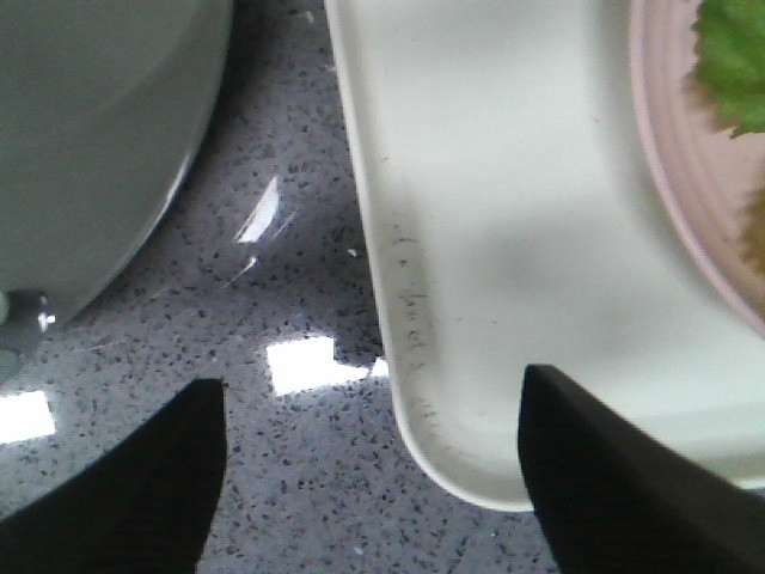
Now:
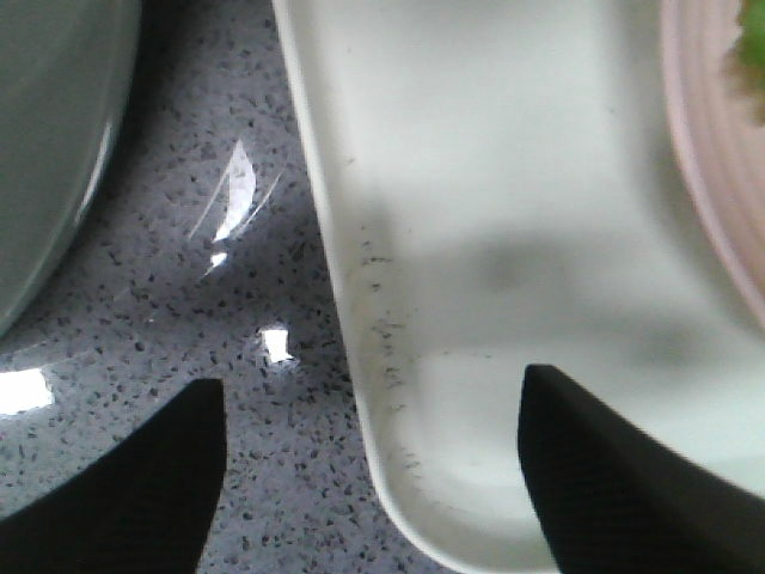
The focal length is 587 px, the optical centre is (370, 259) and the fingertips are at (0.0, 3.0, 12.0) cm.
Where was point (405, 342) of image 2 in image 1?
[425, 309]
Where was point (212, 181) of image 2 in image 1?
[270, 175]
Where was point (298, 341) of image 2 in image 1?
[335, 309]
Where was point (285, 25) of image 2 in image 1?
[339, 52]
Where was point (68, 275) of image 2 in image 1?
[147, 253]
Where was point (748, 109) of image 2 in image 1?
[703, 119]
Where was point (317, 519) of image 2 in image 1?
[346, 465]
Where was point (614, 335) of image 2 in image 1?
[602, 309]
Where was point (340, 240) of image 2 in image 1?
[375, 224]
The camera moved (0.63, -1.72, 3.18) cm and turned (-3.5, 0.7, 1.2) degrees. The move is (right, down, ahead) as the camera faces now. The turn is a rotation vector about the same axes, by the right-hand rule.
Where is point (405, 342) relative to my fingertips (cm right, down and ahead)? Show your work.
Match in image 1: (425, 309)
Lens distortion: small
Corrected for the turn = (425, 309) rotated by (3.5, -0.7, -1.2) degrees = (418, 272)
Parallax in y = 272 - 342 = -70 px
Pixels from centre = 272 - 259 = 13 px
Depth = (focal length * move down - pixels from centre * move ahead) / parallax = (587 * (-1.72) - 13 * 3.18) / (-70) = (-1009.64 - 41.34) / (-70) = -1050.98 / (-70) = 15.0 cm
Right of the camera = (x - centre x) * depth / focal length = (405 - 370) * 15.0 / 587 = 0.9 cm
Down from the camera = (y - centre y) * depth / focal length = (342 - 259) * 15.0 / 587 = 2.1 cm
Offset = (right, down, depth) - fingertips = (0.9, 2.1, 15.0) - (0.0, 3.0, 12.0) = (0.9, -0.9, 3.0) cm
Between the fingers? no
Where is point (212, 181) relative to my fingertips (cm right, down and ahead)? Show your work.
Match in image 1: (270, 175)
Lens distortion: small
Corrected for the turn = (270, 175) rotated by (3.5, -0.7, -1.2) degrees = (259, 140)
Parallax in x = 259 - 212 = 47 px
Pixels from centre = 259 - 370 = -111 px
Depth = (focal length * move right - pixels from centre * move ahead) / parallax = (587 * 0.63 - (-111) * 3.18) / 47 = (369.81 - (-352.98)) / 47 = 722.79 / 47 = 15.4 cm
Right of the camera = (x - centre x) * depth / focal length = (212 - 370) * 15.4 / 587 = -4.1 cm
Down from the camera = (y - centre y) * depth / focal length = (181 - 259) * 15.4 / 587 = -2.0 cm
Offset = (right, down, depth) - fingertips = (-4.1, -2.0, 15.4) - (0.0, 3.0, 12.0) = (-4.1, -5.0, 3.4) cm
Between the fingers? no
